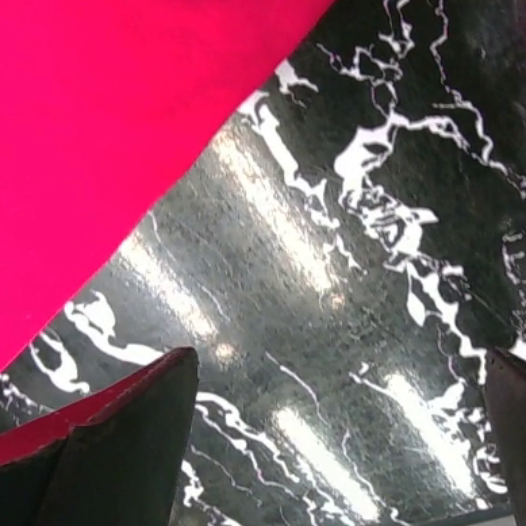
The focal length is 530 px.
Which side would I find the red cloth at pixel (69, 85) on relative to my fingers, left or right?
left

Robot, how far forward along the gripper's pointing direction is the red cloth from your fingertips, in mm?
84

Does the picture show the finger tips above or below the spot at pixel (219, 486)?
above

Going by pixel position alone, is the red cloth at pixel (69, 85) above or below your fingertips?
above

